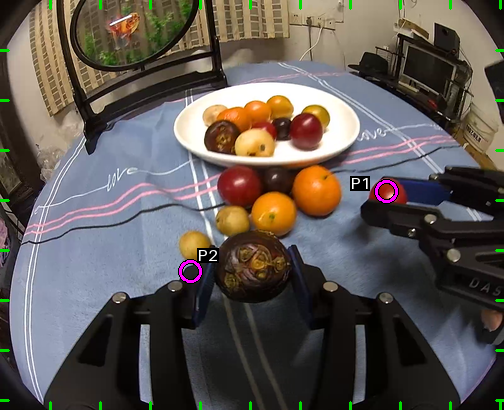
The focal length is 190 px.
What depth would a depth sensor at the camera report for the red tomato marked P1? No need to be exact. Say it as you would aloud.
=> Ten centimetres.
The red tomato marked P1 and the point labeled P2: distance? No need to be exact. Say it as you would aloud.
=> Thirteen centimetres.
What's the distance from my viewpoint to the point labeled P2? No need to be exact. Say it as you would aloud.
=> Nine centimetres.
